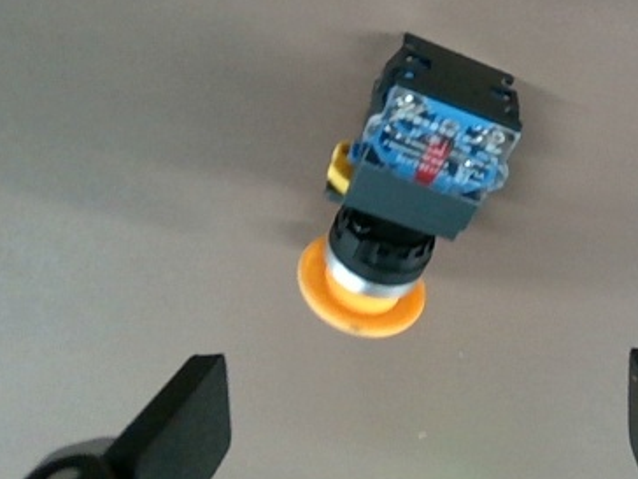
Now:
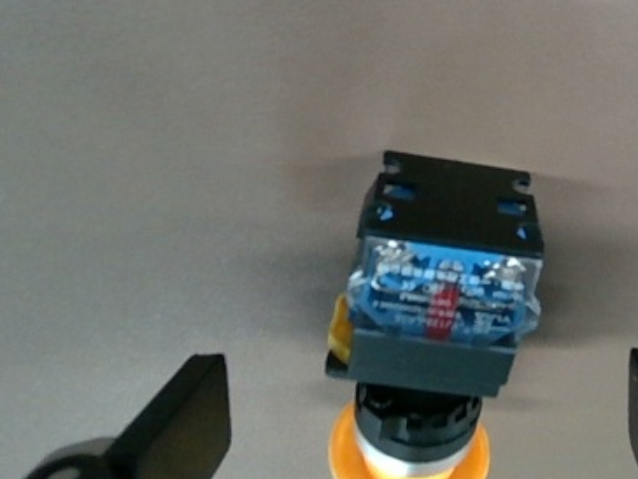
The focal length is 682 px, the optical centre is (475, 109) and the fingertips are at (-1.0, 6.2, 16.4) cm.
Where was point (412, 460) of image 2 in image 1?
[372, 280]
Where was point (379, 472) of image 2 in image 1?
[338, 288]
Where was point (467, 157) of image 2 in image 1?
[468, 52]
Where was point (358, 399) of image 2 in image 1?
[340, 225]
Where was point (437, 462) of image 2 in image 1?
[389, 287]
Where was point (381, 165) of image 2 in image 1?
[401, 42]
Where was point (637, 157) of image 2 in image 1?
[596, 81]
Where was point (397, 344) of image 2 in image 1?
[391, 180]
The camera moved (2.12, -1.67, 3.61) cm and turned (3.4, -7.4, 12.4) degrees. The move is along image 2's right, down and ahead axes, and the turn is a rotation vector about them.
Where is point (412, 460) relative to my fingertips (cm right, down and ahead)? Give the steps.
Match in image 1: (372, 280)
Lens distortion: small
Without the rotation = (372, 280) rotated by (-3.4, 7.4, -12.4) degrees = (503, 331)
Shift in y = 331 - 460 = -129 px
Pixels from centre = 331 - 109 = 222 px
Depth = (focal length · move down - pixels from centre · move ahead) / shift = (682 · (-1.67) - 222 · 3.61) / (-129) = (-1138.94 - 801.42) / (-129) = -1940.36 / (-129) = 15.0 cm
Right of the camera = (x - centre x) · depth / focal length = (412 - 475) · 15.0 / 682 = -1.4 cm
Down from the camera = (y - centre y) · depth / focal length = (460 - 109) · 15.0 / 682 = 7.7 cm
From the fingertips = (right, down, depth) - fingertips = (-1.4, 7.7, 15.0) - (-1.0, 6.2, 16.4) = (-0.4, 1.5, -1.4) cm
Would the fingertips close on that exact spot? maybe
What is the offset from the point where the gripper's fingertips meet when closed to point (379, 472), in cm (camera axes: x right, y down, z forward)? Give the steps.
Match in image 1: (338, 288)
Lens distortion: small
Without the rotation = (338, 288) rotated by (-3.4, 7.4, -12.4) degrees = (471, 345)
Shift in y = 345 - 472 = -127 px
Pixels from centre = 345 - 109 = 236 px
Depth = (focal length · move down - pixels from centre · move ahead) / shift = (682 · (-1.67) - 236 · 3.61) / (-127) = (-1138.94 - 851.96) / (-127) = -1990.9 / (-127) = 15.7 cm
Right of the camera = (x - centre x) · depth / focal length = (379 - 475) · 15.7 / 682 = -2.2 cm
Down from the camera = (y - centre y) · depth / focal length = (472 - 109) · 15.7 / 682 = 8.4 cm
From the fingertips = (right, down, depth) - fingertips = (-2.2, 8.4, 15.7) - (-1.0, 6.2, 16.4) = (-1.2, 2.2, -0.7) cm
Would the fingertips close on that exact spot? no
